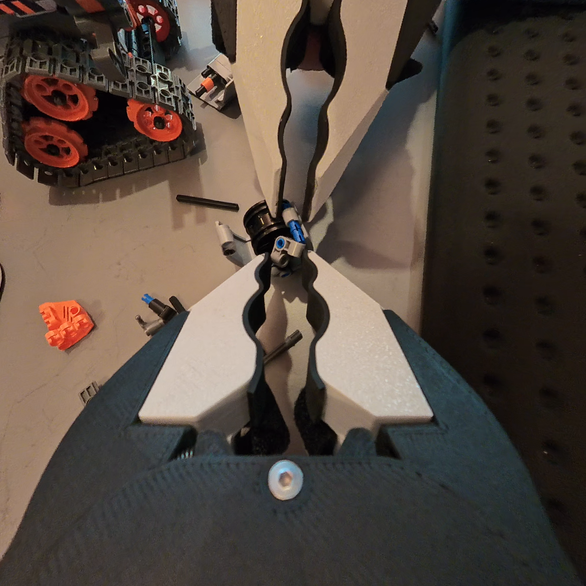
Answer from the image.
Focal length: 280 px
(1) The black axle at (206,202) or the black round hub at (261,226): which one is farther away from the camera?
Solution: The black axle
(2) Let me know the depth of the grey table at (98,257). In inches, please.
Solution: 7.7 in
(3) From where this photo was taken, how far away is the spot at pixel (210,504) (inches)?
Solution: 1.9 in
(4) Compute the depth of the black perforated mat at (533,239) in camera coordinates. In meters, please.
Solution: 0.150 m
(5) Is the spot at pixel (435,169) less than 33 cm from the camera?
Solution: Yes
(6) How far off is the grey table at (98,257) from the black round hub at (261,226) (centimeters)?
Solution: 13.1 cm
